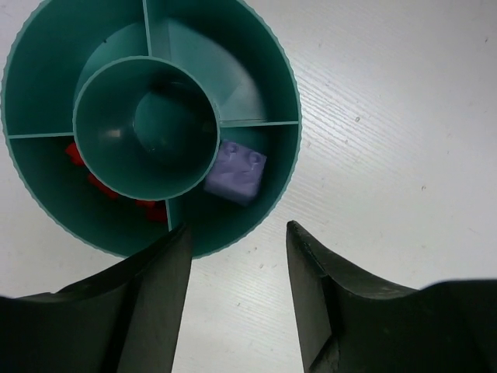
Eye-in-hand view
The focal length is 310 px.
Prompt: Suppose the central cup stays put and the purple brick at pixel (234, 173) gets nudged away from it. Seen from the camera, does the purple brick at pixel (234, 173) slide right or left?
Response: right

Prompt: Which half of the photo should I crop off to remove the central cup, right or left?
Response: left

